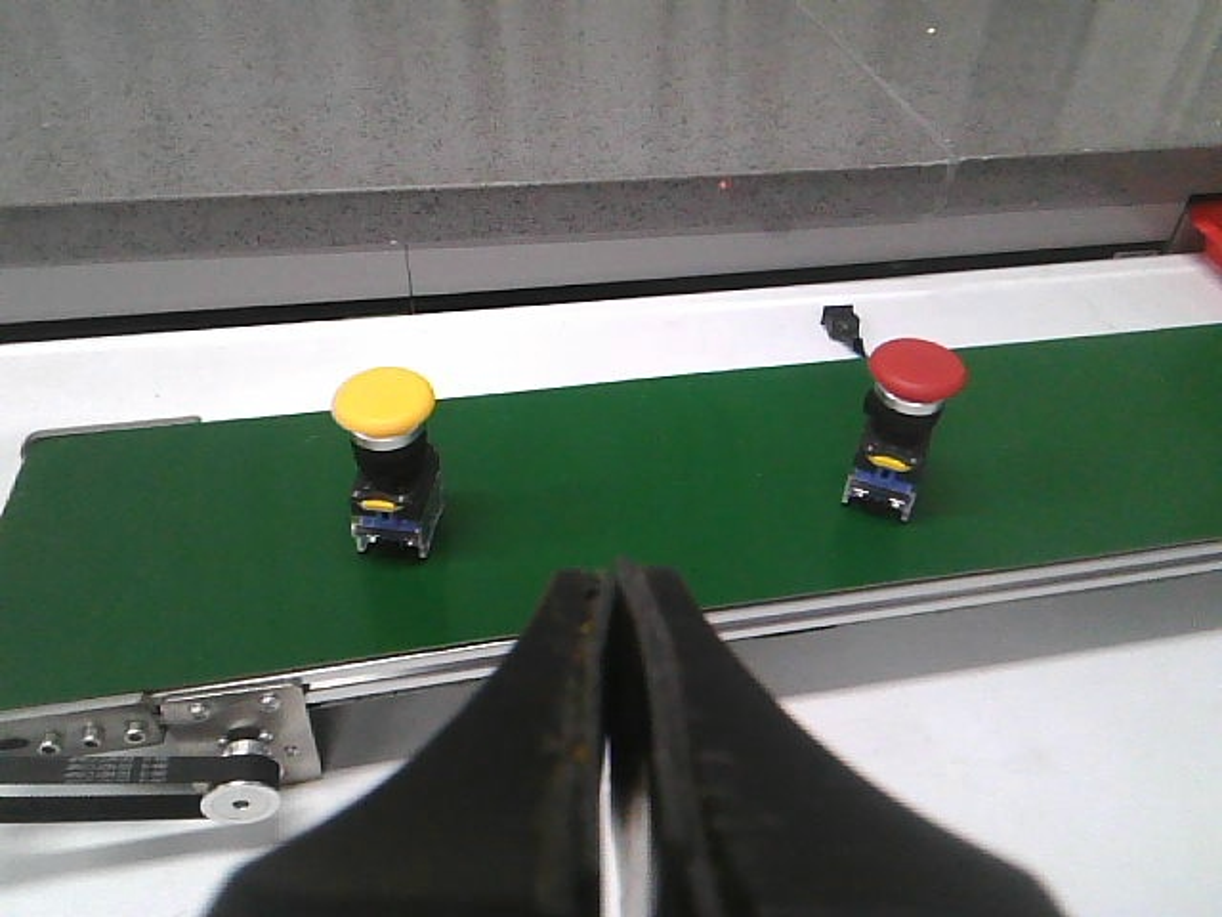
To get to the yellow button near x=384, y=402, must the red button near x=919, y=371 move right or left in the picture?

Left

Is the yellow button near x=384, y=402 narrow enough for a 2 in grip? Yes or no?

Yes

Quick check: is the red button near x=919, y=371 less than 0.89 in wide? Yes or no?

No

